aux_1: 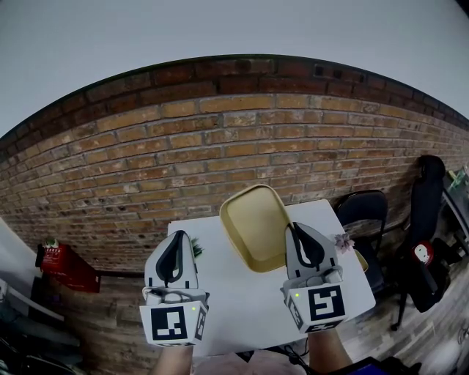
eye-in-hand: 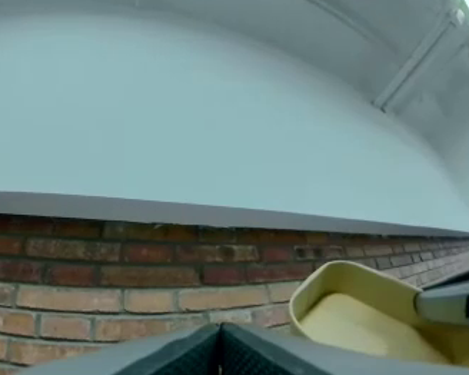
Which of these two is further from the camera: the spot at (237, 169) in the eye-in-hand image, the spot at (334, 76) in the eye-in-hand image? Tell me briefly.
The spot at (334, 76) in the eye-in-hand image.
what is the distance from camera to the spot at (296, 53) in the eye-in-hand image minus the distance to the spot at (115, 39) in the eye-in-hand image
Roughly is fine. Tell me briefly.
Around 964 mm deeper.
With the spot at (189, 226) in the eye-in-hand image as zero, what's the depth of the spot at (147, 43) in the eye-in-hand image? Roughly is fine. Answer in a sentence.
It's 312 mm deeper.
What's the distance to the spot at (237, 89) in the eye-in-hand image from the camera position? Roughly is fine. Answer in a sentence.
Its depth is about 828 mm.
